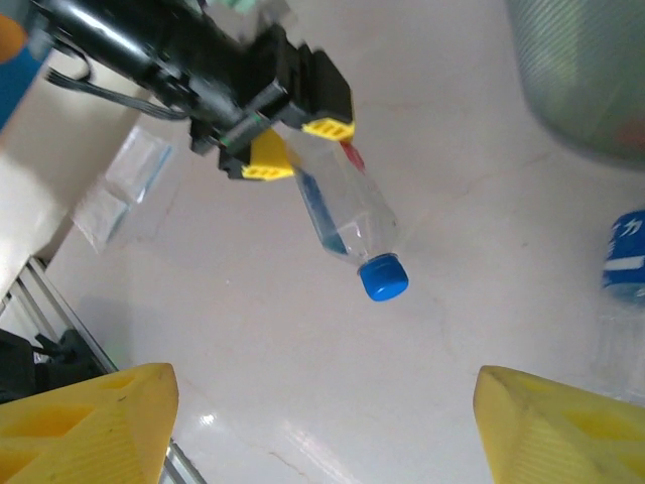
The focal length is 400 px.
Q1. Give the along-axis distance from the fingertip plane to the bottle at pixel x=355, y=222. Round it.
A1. 19 cm

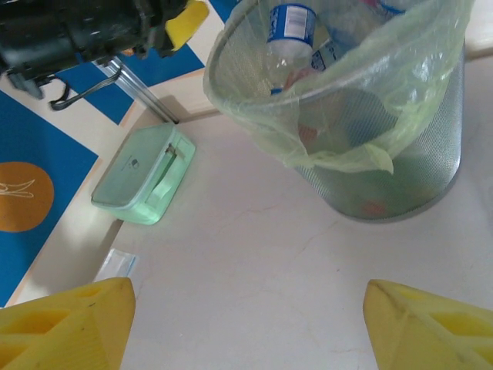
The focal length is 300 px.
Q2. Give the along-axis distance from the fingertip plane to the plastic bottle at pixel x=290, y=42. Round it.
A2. 32 cm

